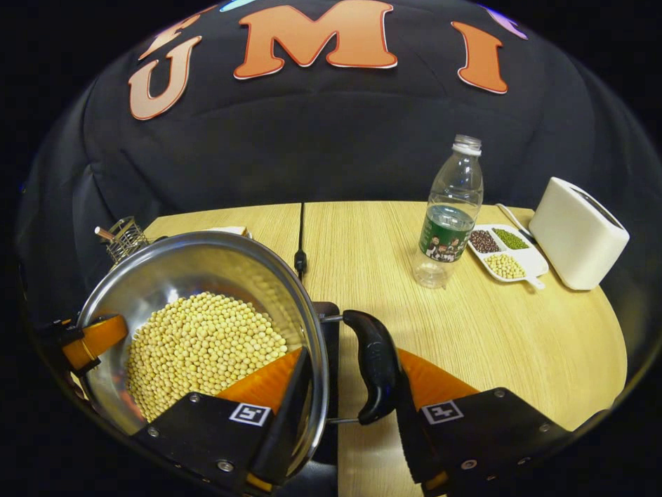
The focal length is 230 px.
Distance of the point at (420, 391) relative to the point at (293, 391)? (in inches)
2.4
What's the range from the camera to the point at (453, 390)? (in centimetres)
7.7
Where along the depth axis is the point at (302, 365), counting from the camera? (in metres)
0.114
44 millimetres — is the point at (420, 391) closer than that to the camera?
no
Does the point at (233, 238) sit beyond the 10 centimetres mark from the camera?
yes
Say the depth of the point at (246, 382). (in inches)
3.7
